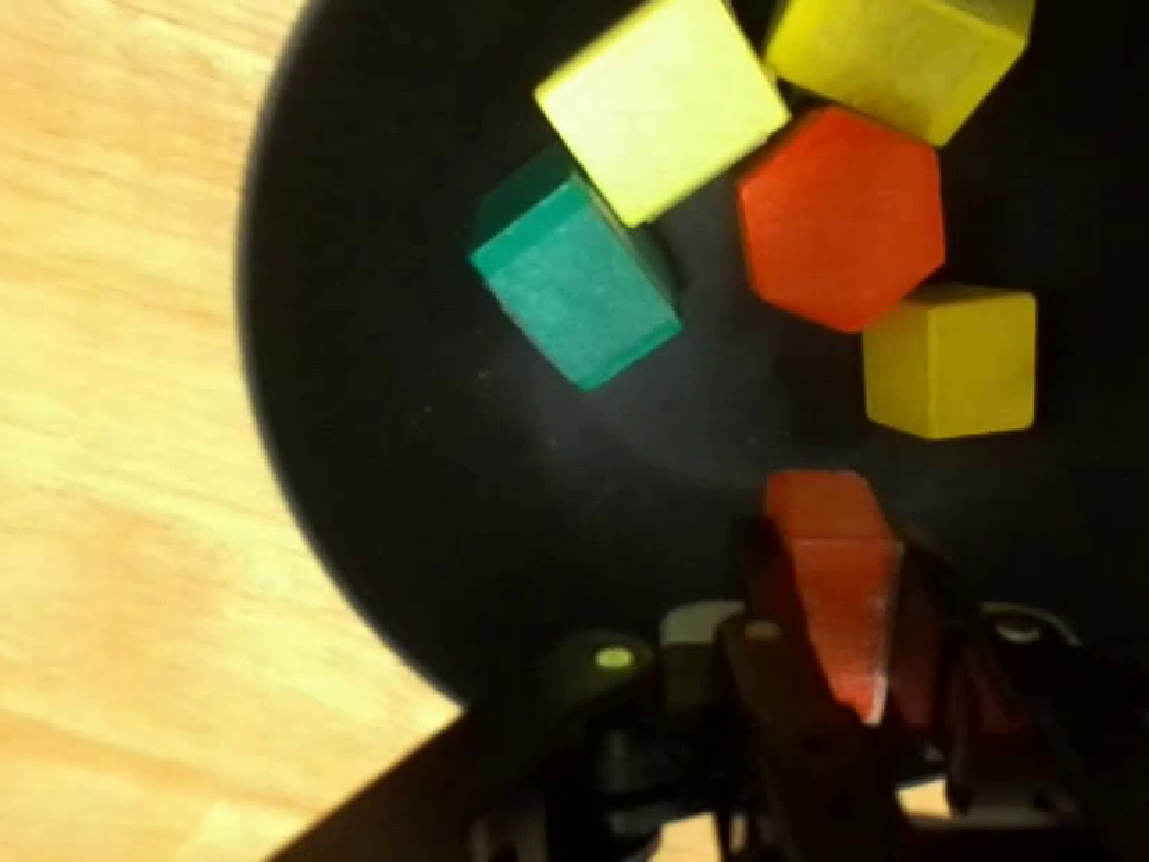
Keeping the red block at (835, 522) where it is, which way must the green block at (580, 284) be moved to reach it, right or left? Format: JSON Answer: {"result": "right"}
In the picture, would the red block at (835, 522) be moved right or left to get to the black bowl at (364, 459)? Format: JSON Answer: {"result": "left"}
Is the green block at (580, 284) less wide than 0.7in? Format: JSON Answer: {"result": false}
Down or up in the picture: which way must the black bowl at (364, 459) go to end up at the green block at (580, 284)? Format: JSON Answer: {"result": "up"}
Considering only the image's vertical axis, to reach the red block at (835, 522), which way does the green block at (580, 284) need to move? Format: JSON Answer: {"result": "down"}
